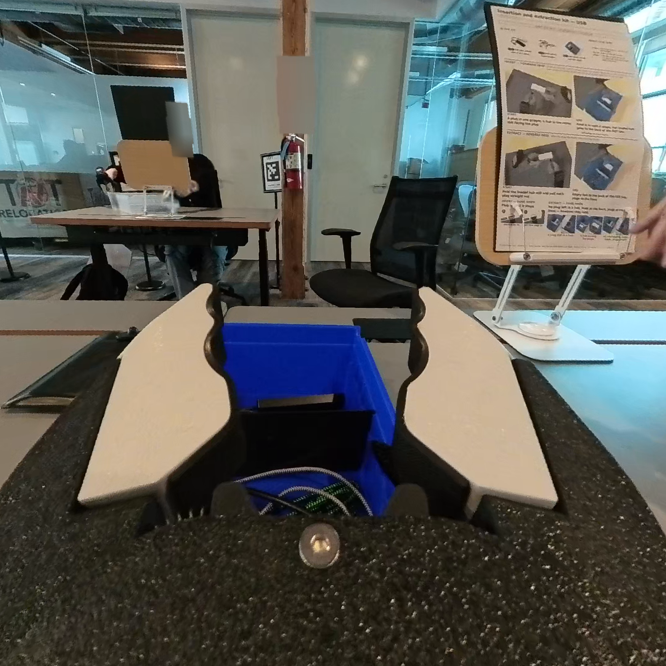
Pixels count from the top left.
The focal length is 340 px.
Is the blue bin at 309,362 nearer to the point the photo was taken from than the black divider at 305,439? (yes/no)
No
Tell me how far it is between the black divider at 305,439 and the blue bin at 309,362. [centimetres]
Approx. 13.5 cm
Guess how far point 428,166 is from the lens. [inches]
Approx. 145.5 in
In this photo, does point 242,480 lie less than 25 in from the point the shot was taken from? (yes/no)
Yes
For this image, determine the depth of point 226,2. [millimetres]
Approx. 2929 mm
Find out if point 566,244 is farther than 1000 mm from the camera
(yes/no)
No
